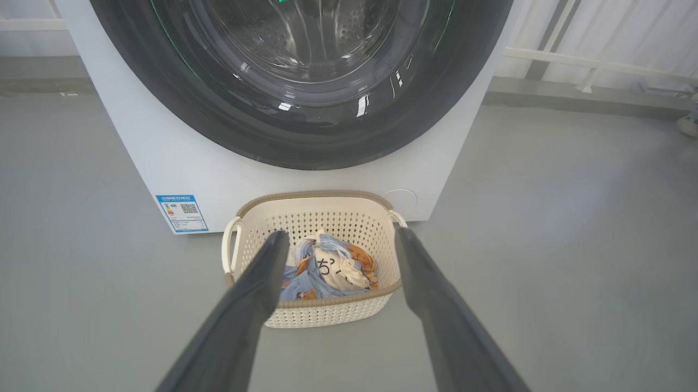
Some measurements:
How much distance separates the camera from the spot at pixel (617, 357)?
46.1cm
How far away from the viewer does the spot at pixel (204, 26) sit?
32.9cm
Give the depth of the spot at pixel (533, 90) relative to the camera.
134.4cm
